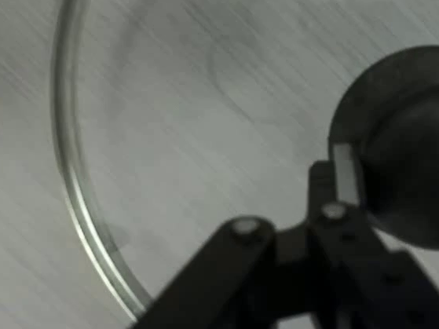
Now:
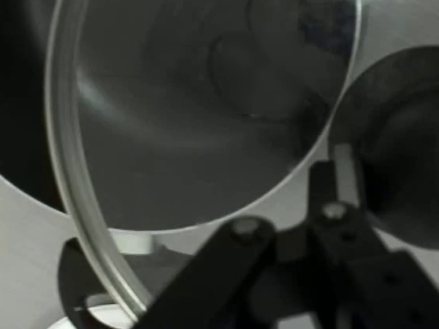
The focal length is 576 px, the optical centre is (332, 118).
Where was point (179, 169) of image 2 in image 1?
out of view
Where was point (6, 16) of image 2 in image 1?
out of view
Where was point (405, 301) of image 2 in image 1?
on the gripper
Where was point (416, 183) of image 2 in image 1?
moved
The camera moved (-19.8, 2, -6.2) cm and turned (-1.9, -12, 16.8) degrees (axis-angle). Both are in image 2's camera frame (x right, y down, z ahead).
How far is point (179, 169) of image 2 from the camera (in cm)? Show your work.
Same point in image 1: out of view, so can't triangulate
Depth ≈ 21.6 cm
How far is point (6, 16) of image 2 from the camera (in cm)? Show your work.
Same point in image 1: out of view, so can't triangulate
Depth ≈ 37.6 cm
